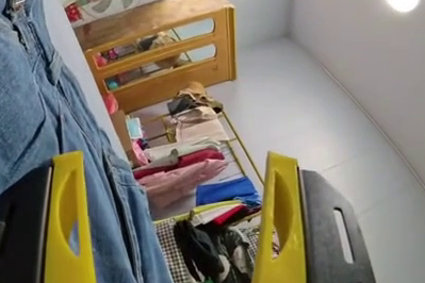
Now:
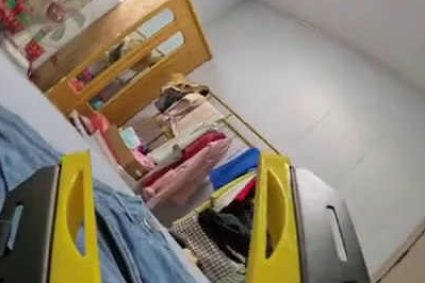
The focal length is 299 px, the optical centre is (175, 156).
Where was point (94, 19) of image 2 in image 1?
[138, 4]
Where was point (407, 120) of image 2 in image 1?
[398, 199]
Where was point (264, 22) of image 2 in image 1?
[295, 62]
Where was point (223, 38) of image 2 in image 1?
[251, 65]
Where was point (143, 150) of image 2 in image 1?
[142, 144]
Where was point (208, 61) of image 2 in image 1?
[230, 81]
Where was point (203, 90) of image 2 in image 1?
[217, 107]
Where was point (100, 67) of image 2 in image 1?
[127, 52]
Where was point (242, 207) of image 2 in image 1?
[217, 230]
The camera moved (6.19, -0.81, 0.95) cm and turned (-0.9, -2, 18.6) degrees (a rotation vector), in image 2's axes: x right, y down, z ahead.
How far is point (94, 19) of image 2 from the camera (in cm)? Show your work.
Match in image 1: (138, 4)
Lens distortion: too large to triangulate
Depth ≈ 324.6 cm
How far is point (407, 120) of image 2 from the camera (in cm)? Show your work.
Match in image 1: (398, 199)
Lens distortion: too large to triangulate
Depth ≈ 251.8 cm
